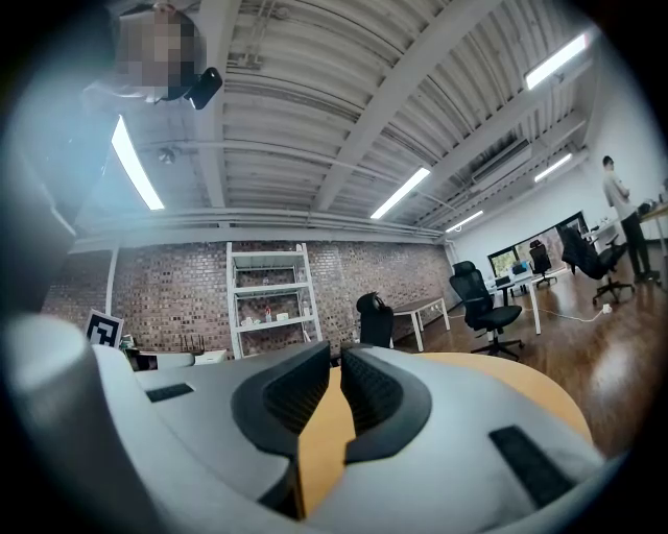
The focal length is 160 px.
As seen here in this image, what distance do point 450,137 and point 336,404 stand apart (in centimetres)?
325.0

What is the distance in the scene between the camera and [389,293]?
3.414m

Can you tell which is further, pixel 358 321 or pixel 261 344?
pixel 358 321

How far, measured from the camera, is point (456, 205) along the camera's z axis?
136.92 inches

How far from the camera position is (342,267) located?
313.2cm

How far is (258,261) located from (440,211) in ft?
14.949

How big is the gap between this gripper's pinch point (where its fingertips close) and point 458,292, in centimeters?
210.2

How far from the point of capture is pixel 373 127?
134.2 centimetres

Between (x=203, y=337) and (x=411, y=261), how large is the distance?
189.95 inches

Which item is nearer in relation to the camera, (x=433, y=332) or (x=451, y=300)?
(x=433, y=332)

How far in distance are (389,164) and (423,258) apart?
10.714ft

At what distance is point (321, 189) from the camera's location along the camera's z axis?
2444mm

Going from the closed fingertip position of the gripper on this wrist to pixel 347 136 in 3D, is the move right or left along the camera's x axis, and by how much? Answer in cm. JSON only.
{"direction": "right", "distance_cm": 17.7}

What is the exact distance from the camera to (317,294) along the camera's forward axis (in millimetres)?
2719

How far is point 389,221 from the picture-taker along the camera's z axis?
3746mm

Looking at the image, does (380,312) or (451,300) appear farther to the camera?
(451,300)

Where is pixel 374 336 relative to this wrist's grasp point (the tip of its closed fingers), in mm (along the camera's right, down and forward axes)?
(310, 467, 1002)

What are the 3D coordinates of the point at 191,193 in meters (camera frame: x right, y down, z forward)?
(-2.209, -1.141, 1.856)

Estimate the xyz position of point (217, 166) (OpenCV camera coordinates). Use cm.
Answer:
(-127.1, -110.3, 134.6)

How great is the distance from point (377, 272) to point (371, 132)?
2.671m

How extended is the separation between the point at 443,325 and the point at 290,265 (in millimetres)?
3531

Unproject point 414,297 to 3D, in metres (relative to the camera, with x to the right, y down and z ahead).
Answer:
(2.059, 0.791, 3.733)

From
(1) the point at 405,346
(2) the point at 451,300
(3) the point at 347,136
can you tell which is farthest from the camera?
(2) the point at 451,300

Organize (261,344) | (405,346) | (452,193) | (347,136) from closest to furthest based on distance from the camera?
(347,136), (261,344), (405,346), (452,193)

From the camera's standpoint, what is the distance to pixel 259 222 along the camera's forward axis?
2.416 meters

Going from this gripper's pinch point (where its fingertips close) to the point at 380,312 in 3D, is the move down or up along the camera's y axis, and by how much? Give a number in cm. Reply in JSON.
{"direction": "down", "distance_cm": 27.4}

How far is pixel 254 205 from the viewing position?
8.450 ft
